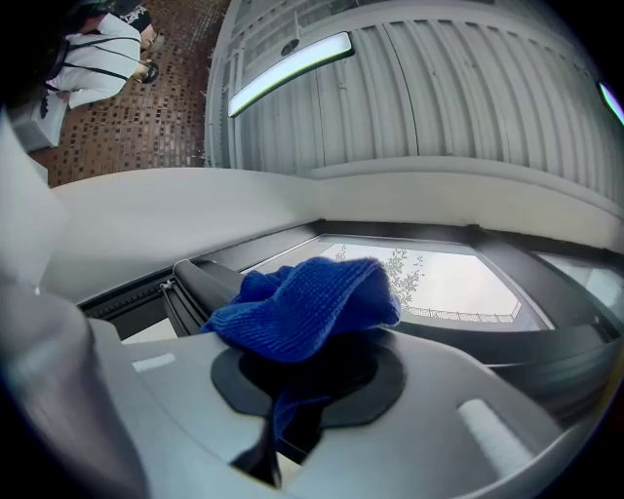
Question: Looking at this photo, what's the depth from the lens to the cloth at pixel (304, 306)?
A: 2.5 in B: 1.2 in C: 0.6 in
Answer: A

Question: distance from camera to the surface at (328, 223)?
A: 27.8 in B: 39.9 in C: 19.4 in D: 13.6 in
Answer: B

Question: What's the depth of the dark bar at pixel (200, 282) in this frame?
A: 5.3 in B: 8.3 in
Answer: B

